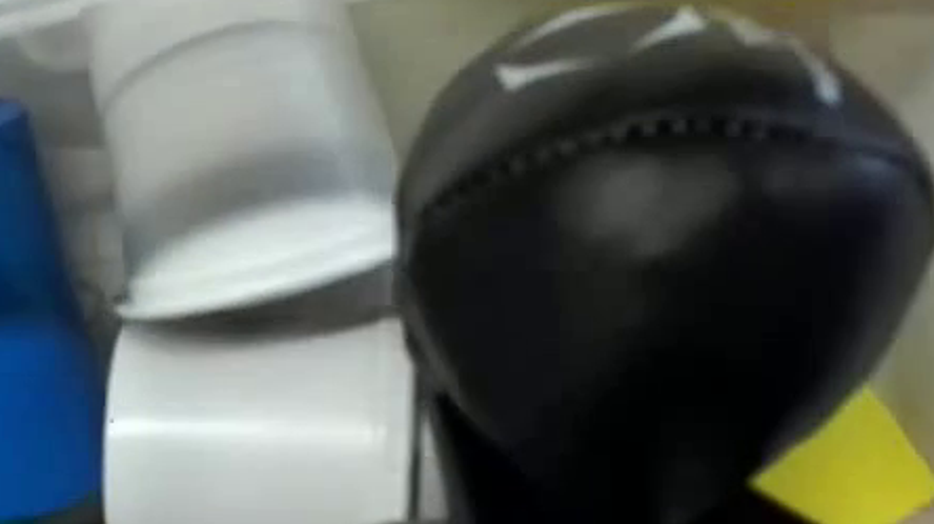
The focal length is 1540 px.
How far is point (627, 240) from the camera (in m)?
0.128
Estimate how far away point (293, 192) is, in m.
0.210
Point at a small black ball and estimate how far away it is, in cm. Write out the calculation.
Pixel: (665, 262)
Edge pixels: (447, 410), (849, 74)
Span in the image = √((849 − 447)² + (410 − 74)²) = 524 px
Physical span ≈ 4.6 cm
Depth = focal length × physical span / span in the image = 1540 × 4.6 / 524 = 13.5 cm
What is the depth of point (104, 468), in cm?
23.0
